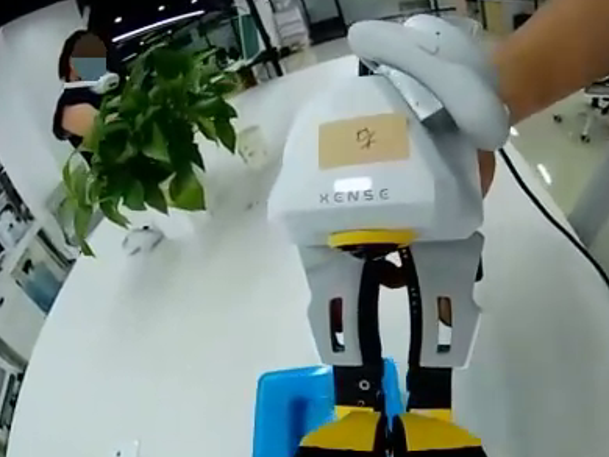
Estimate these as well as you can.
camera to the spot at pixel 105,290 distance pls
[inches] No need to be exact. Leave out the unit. 25
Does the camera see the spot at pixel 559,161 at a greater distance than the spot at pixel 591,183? Yes
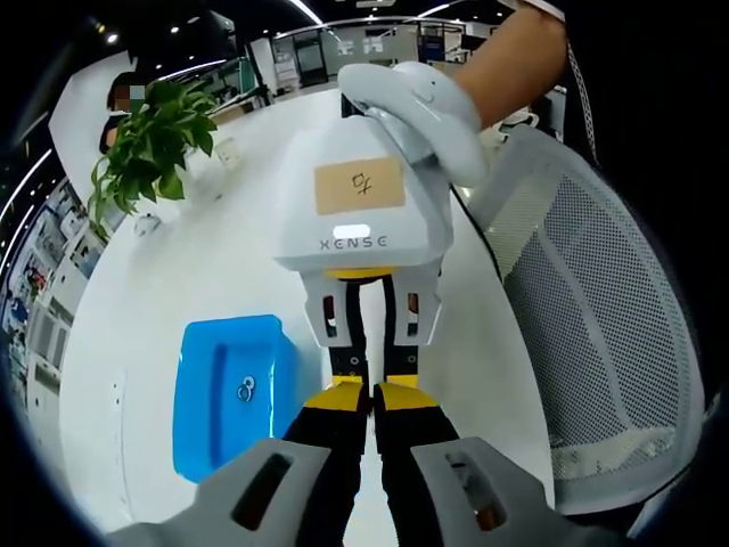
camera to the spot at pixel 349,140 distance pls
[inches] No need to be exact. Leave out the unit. 3
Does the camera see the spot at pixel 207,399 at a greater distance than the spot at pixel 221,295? No
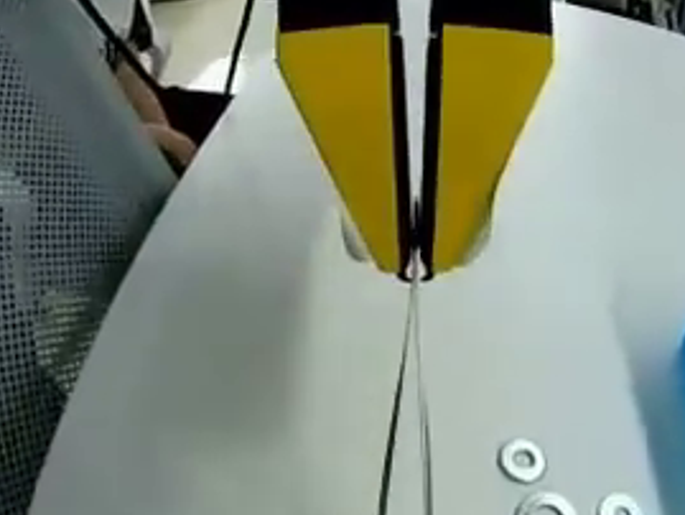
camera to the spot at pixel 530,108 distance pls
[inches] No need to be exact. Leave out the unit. 4
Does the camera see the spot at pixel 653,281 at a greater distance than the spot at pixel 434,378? Yes
